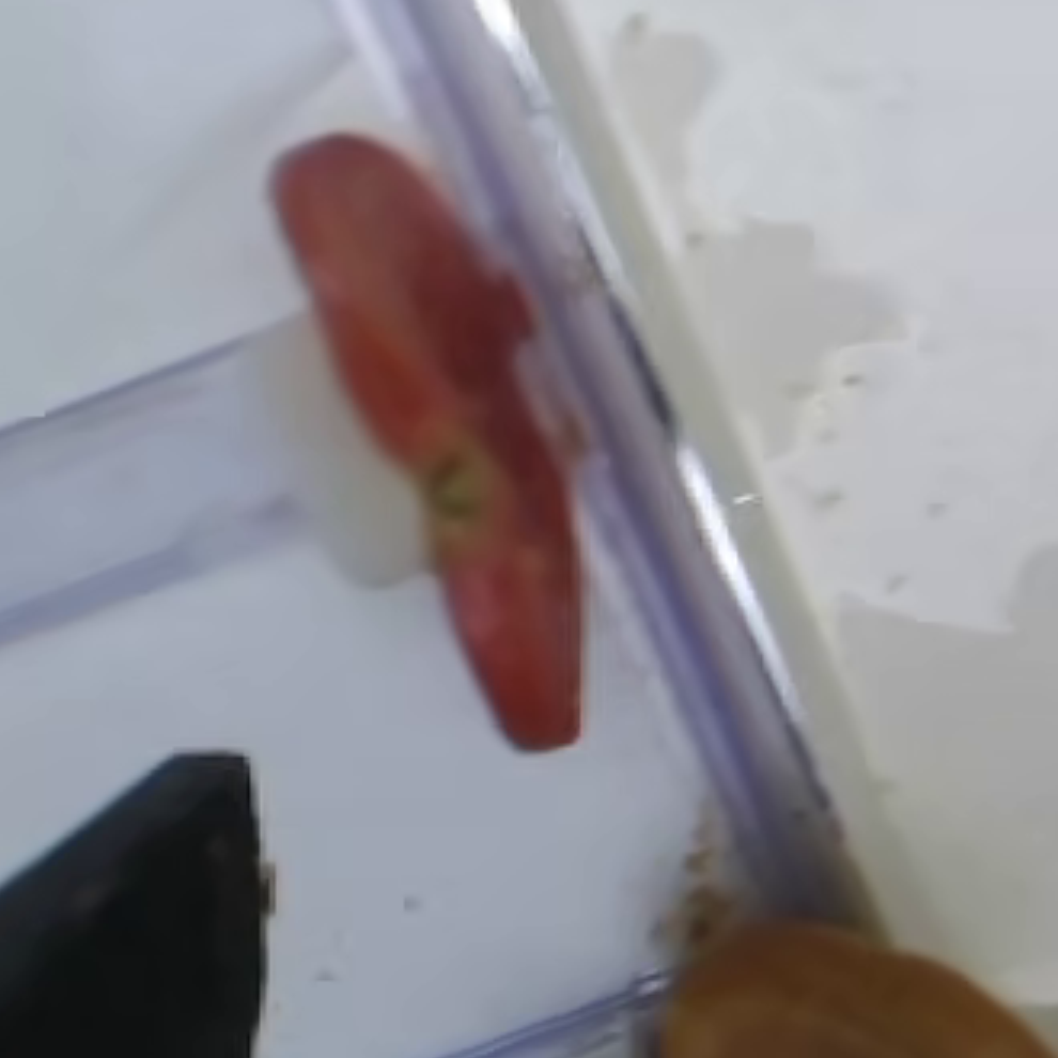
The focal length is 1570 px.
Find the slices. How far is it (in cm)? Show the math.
Position in the image: (440, 447)
Endpoints: (357, 135), (572, 743)
Apparent size = √((572 − 357)² + (743 − 135)²) = 645 px
Actual size ≈ 9.1 cm
Depth = focal length × actual size / apparent size = 1570 × 9.1 / 645 = 22.2 cm
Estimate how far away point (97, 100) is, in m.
0.25
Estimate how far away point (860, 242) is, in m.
0.26
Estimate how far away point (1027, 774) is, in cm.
28.4
